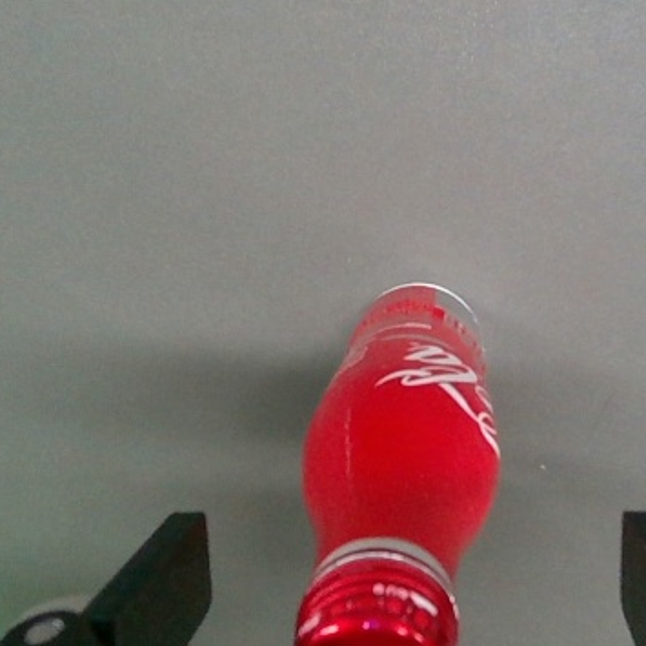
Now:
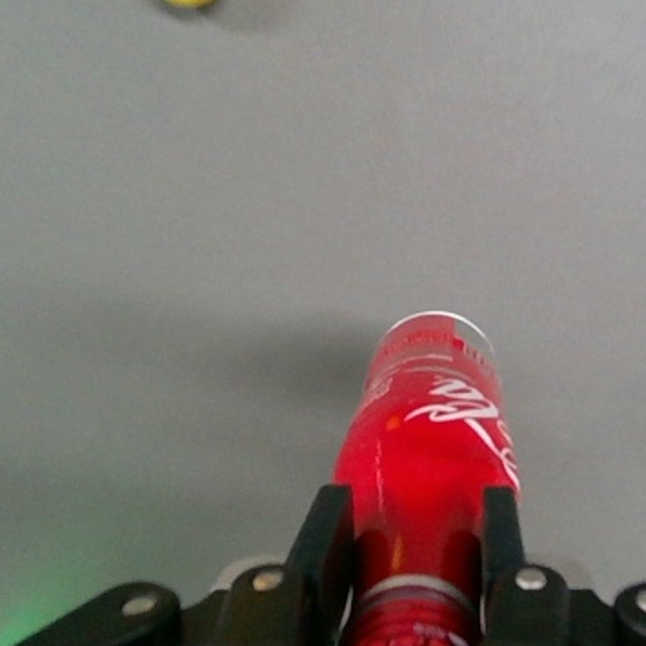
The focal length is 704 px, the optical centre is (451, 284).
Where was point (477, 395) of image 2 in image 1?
moved
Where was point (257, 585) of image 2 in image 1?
on the gripper
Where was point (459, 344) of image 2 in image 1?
moved
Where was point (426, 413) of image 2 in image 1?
moved
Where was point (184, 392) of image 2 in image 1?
out of view
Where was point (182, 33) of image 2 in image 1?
out of view
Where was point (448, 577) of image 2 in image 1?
moved
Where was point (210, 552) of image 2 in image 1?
[69, 584]
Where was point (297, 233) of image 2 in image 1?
[137, 43]
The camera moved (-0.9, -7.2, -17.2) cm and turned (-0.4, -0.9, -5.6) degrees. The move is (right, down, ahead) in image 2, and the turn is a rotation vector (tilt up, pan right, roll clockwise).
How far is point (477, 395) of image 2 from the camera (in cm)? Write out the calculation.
In image 1: it moved, so can't triangulate
Depth ~ 20.1 cm
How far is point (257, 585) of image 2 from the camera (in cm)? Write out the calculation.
In image 1: it moves with the camera, so can't triangulate
Depth ~ 10.9 cm
